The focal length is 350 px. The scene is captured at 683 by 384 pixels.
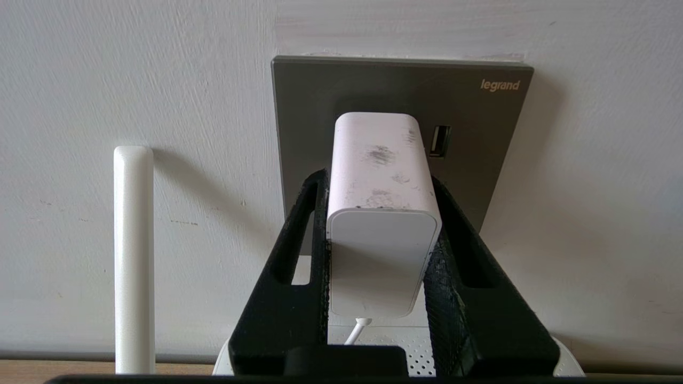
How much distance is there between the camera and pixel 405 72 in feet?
0.378

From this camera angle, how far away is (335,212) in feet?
0.297

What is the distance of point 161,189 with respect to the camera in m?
0.154

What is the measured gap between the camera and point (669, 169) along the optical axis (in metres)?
0.149

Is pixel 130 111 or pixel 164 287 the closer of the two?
pixel 130 111

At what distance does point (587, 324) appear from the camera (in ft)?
0.675

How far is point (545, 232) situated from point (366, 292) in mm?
105

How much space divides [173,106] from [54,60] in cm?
4.2

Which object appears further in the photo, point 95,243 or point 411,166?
point 95,243

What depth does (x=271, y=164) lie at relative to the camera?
145 mm

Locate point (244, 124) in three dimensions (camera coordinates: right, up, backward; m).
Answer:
(-0.038, 0.029, -0.135)

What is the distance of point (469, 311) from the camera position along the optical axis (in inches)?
2.93

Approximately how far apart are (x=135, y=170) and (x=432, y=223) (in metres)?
0.117

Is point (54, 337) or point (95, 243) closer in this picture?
point (95, 243)

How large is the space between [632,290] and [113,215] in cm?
27.4

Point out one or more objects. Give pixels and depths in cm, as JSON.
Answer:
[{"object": "dark grey wall socket", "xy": [480, 149], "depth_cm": 13.1}, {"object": "router", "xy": [418, 353], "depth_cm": 20.2}, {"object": "adapter", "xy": [381, 213], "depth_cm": 9.0}]

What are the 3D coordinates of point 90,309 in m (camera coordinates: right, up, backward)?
(-0.148, -0.065, -0.202)

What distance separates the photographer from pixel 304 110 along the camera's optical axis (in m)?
0.123
